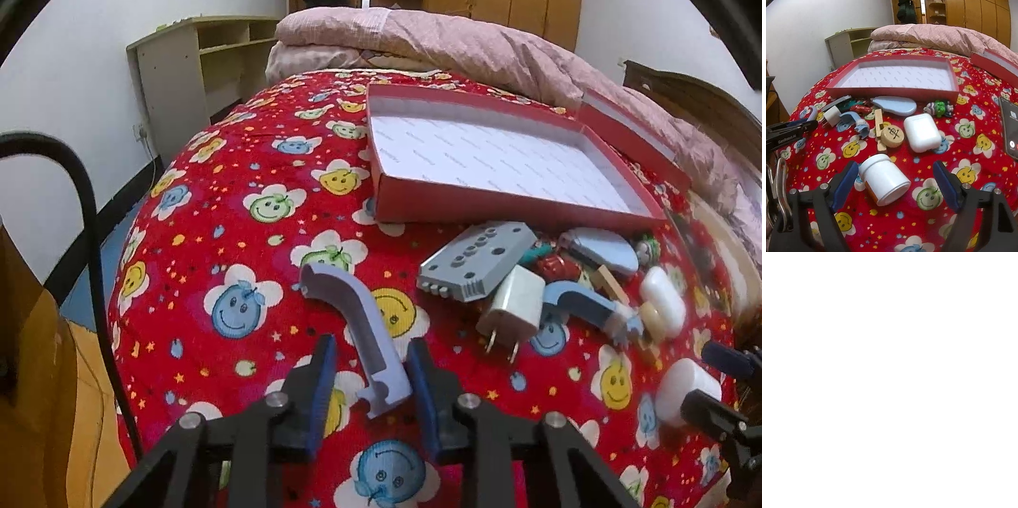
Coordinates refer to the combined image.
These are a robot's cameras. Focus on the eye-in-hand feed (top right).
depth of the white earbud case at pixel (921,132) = 149mm
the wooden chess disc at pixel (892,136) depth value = 153mm
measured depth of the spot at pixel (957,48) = 552mm
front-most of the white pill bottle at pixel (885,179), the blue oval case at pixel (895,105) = The white pill bottle
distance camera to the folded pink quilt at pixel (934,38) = 591mm
